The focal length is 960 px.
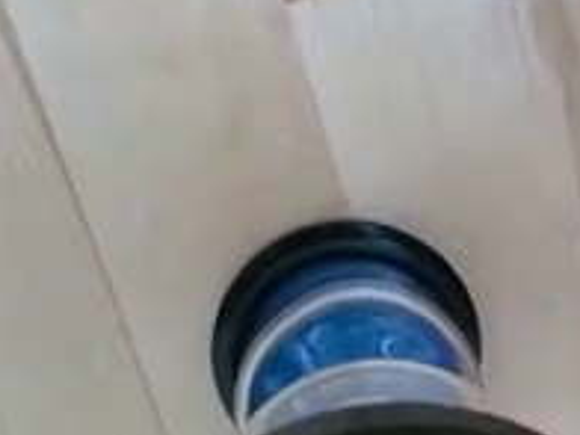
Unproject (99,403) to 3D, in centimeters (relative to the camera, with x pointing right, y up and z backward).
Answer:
(-3.5, -3.4, -17.2)

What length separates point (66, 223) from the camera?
167 mm

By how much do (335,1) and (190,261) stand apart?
5.0 cm

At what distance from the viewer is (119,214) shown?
167 mm

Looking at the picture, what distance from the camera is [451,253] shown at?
167 millimetres

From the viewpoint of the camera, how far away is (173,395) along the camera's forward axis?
17.1 centimetres

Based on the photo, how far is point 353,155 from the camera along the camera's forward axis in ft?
0.542

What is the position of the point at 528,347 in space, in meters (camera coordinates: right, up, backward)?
(0.042, -0.023, -0.170)

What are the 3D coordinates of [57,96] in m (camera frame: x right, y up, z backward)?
(-0.039, 0.020, -0.164)

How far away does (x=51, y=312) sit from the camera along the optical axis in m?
0.169

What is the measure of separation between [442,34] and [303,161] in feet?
0.100

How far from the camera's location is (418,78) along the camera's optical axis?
0.536 ft

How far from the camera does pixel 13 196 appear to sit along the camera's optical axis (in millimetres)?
166

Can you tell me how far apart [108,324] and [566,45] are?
0.298 ft

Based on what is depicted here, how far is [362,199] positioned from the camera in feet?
0.546
